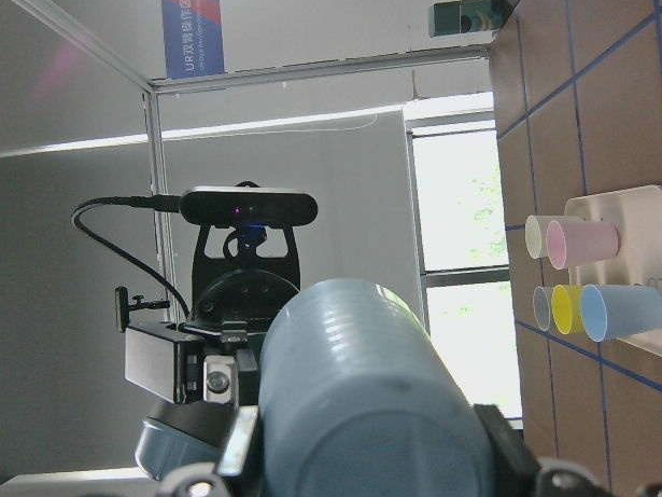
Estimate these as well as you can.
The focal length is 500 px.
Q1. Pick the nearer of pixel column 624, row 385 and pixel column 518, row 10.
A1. pixel column 624, row 385

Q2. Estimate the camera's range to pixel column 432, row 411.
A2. around 0.11 m

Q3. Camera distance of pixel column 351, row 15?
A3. around 2.32 m

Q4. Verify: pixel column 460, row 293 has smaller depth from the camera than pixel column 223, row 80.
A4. no

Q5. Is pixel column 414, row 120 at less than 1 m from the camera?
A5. no

